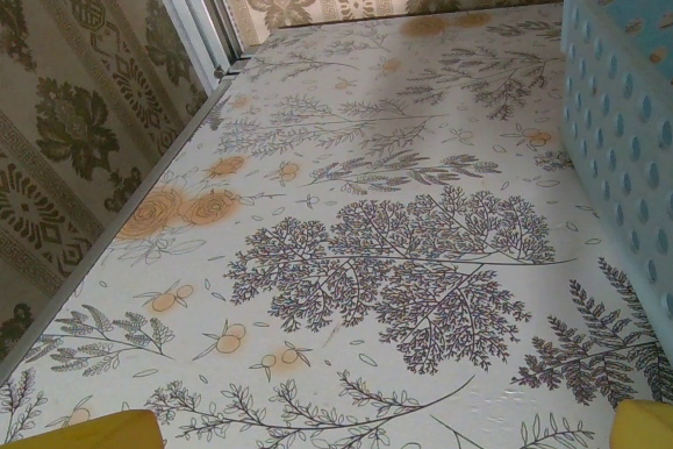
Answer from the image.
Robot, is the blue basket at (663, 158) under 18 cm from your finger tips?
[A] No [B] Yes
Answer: B
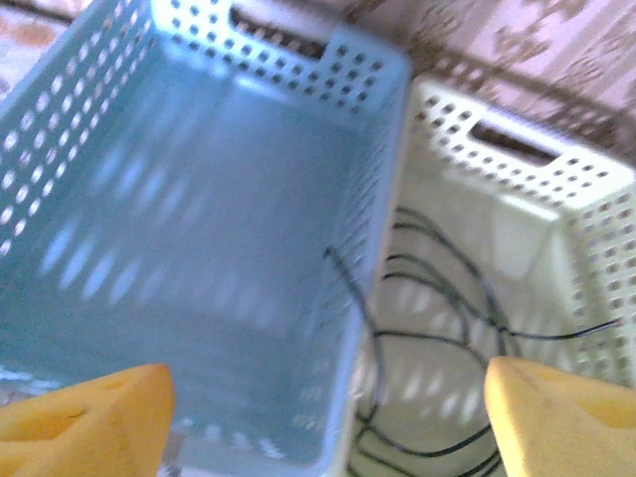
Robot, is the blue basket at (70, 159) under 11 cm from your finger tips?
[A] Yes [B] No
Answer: B
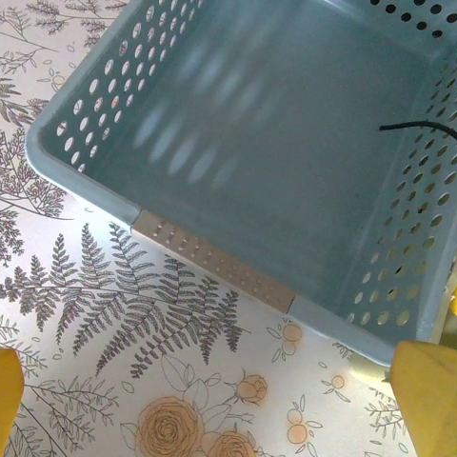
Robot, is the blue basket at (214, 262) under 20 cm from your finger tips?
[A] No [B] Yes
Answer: B
